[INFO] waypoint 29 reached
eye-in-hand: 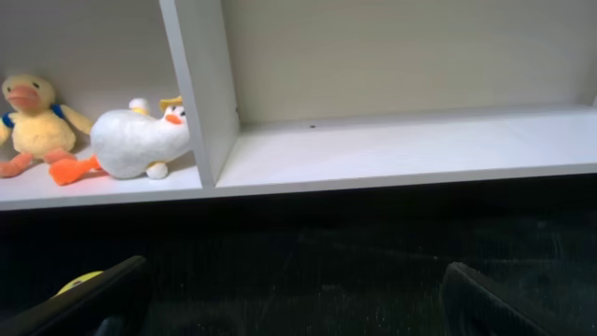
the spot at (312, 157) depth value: 14.5 inches
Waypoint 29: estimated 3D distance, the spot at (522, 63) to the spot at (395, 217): 12.8 inches
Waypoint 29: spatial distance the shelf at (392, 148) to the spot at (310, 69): 6.9 inches
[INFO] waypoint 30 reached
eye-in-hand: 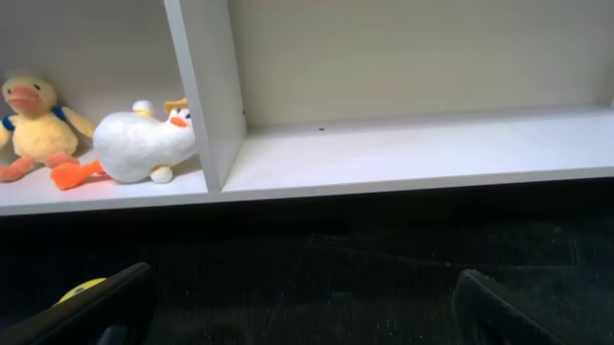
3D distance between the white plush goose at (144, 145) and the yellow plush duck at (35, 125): 7.2 inches
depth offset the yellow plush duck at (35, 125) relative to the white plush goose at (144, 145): 2.6 inches
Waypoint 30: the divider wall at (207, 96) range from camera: 11.7 inches
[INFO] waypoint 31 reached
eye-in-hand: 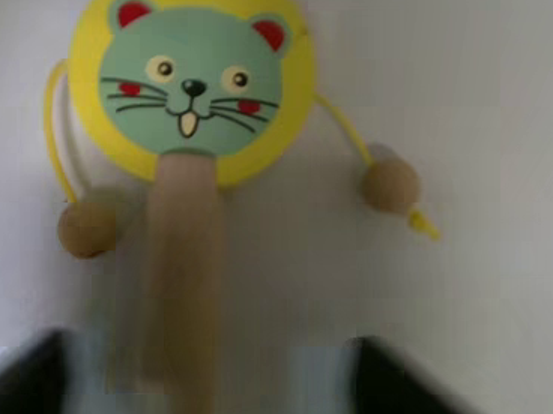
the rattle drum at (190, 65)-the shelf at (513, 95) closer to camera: the rattle drum
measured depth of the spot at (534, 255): 4.9 inches
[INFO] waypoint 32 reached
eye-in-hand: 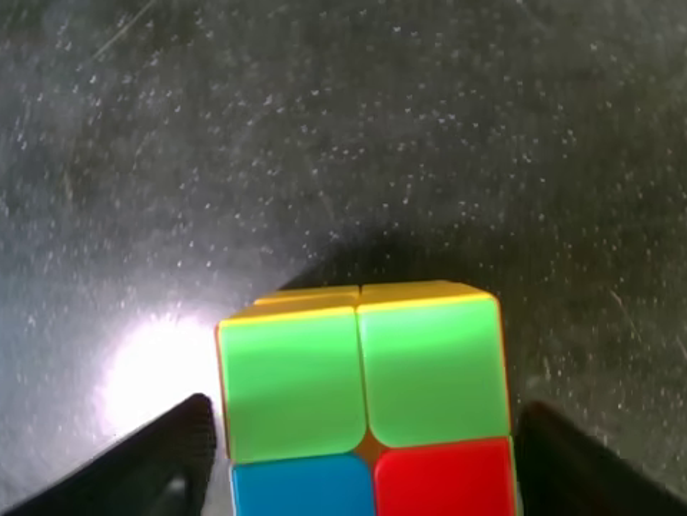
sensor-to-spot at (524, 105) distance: 5.0 inches
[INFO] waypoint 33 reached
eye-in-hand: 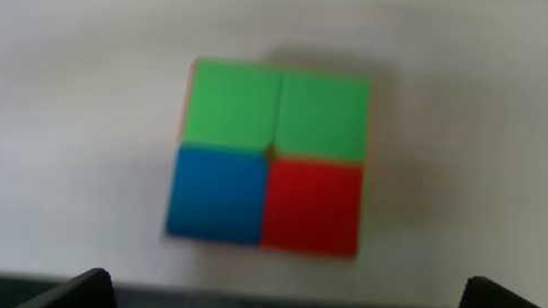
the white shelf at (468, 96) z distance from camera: 6.3 inches
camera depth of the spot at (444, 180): 6.0 inches
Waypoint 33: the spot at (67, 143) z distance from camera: 6.1 inches
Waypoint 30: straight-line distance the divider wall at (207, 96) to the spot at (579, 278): 15.2 inches
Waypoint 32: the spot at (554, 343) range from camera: 5.0 inches
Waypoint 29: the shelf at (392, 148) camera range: 14.8 inches
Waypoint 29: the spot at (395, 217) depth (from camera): 14.9 inches
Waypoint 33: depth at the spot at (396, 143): 6.2 inches
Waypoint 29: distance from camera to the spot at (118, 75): 16.5 inches
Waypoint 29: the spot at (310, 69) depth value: 17.8 inches
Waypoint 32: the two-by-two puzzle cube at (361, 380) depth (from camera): 3.1 inches
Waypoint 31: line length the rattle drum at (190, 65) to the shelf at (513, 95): 3.1 inches
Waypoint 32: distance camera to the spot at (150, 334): 5.2 inches
